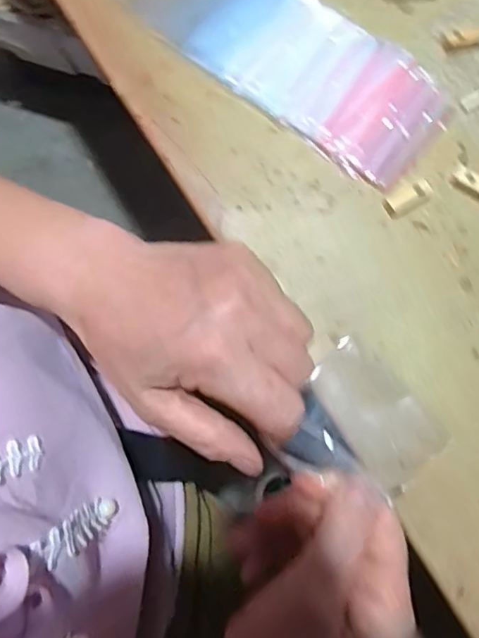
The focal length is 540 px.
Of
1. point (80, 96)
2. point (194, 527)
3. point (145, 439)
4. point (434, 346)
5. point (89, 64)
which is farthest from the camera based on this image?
point (80, 96)

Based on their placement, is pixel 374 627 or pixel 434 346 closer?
pixel 374 627

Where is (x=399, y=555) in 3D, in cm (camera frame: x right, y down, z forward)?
(7.5, 10.7, 26.5)

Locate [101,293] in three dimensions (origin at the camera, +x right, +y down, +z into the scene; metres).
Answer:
(-0.065, -0.014, 0.260)

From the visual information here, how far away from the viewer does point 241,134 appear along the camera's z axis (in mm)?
347

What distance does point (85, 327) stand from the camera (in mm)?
269

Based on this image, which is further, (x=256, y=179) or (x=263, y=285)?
(x=256, y=179)

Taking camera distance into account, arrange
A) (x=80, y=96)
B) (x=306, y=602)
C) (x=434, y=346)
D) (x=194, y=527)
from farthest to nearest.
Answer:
(x=80, y=96)
(x=194, y=527)
(x=434, y=346)
(x=306, y=602)

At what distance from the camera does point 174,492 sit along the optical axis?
0.448m

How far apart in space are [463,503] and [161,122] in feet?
0.987

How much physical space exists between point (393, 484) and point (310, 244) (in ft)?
0.484

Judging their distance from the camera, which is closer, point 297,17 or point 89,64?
point 297,17

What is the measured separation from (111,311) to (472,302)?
0.724 ft

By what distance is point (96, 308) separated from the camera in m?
0.261

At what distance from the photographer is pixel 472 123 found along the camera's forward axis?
1.130 feet

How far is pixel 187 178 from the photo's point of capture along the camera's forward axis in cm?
34.4

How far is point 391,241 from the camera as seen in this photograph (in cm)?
33.9

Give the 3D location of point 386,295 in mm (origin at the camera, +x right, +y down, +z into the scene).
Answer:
(93, -16, 335)

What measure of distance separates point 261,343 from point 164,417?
2.27 inches

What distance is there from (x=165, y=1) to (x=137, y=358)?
272mm

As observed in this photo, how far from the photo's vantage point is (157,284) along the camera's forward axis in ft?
0.838

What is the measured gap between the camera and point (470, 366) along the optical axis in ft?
1.076

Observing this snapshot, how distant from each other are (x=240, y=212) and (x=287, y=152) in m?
0.054
